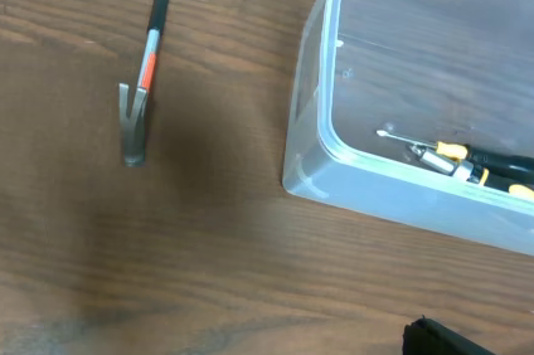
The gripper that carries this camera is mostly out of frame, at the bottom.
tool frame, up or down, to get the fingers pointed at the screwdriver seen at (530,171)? Down.
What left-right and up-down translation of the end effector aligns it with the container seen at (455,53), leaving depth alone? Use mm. Right by 229 millimetres / up by 23 millimetres.
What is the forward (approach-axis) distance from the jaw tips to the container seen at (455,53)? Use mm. Approx. 323 millimetres.
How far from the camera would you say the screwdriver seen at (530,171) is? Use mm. Approx. 325 millimetres.
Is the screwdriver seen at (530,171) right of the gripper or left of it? Right.
